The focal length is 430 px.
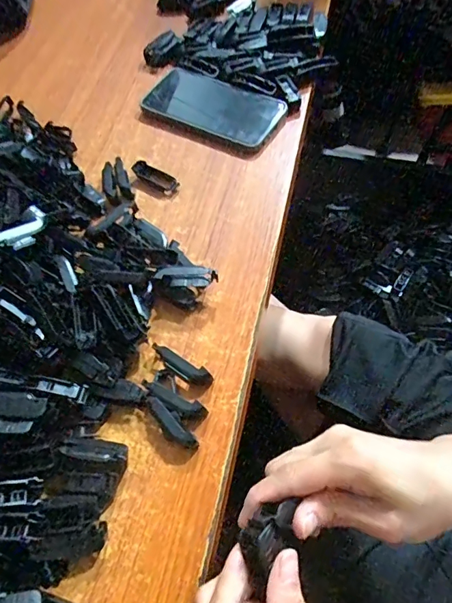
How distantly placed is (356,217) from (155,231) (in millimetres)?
544

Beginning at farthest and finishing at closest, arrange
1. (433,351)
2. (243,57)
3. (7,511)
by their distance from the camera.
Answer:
(243,57) → (433,351) → (7,511)

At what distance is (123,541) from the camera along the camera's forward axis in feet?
0.977

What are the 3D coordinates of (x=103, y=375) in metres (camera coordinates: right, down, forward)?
(-0.095, 0.058, 0.335)

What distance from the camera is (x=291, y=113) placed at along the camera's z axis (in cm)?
47.8

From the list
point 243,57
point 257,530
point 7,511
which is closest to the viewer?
point 257,530

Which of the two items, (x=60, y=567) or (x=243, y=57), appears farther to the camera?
(x=243, y=57)

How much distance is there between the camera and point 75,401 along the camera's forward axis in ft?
1.051

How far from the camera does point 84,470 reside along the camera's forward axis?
0.305 m

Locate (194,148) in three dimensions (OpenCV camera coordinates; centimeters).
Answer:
(-3.5, -17.1, 48.0)

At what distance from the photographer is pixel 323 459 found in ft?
0.760

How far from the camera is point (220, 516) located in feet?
0.983

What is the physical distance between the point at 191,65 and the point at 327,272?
42.3 centimetres

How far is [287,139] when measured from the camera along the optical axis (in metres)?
0.461

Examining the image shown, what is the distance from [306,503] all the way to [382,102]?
3.054 feet

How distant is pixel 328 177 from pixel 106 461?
2.325ft

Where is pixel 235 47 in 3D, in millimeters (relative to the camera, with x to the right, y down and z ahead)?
(12, -312, 530)

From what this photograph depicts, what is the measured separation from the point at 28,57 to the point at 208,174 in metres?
0.369

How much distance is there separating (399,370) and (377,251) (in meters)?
0.426

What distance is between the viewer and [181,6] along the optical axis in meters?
0.611

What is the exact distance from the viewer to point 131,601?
0.917ft

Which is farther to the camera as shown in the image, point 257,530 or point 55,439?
point 55,439

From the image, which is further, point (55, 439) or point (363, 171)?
point (363, 171)
